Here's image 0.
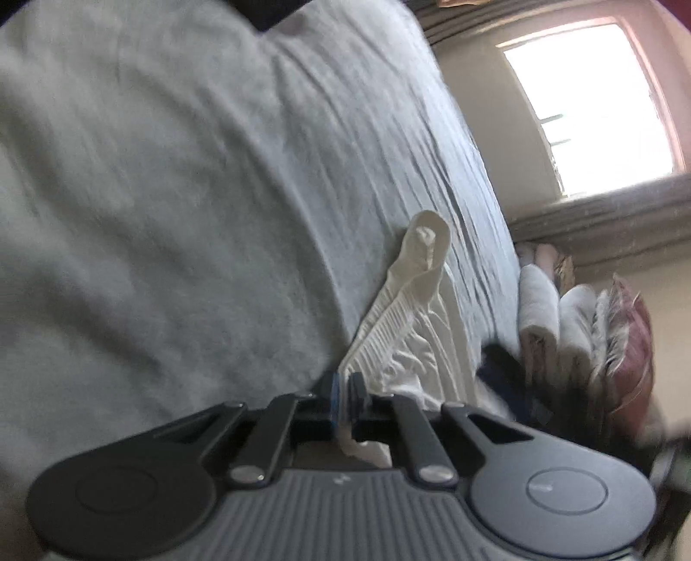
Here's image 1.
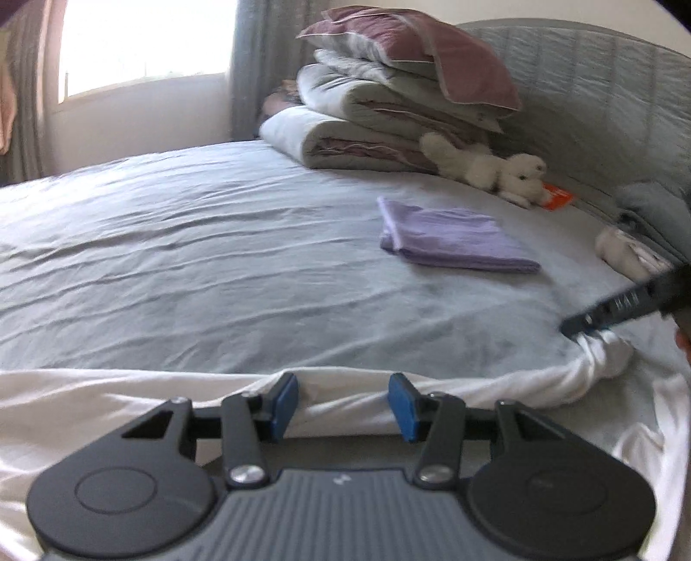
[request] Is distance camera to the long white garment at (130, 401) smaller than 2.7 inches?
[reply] No.
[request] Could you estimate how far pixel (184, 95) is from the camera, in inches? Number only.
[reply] 70.0
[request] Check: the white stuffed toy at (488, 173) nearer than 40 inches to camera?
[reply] Yes.
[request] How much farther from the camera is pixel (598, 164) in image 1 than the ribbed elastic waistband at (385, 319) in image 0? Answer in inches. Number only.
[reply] 16.2
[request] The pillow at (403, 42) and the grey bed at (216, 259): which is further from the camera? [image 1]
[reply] pillow
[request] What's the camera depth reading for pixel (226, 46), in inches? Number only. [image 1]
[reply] 70.9
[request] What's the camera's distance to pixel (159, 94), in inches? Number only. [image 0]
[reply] 3.8
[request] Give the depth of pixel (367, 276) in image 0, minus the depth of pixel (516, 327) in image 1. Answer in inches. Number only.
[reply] -1.4
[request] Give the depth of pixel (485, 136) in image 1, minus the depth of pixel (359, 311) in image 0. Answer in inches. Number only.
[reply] 25.9
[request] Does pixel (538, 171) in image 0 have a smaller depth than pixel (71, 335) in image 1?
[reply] No.
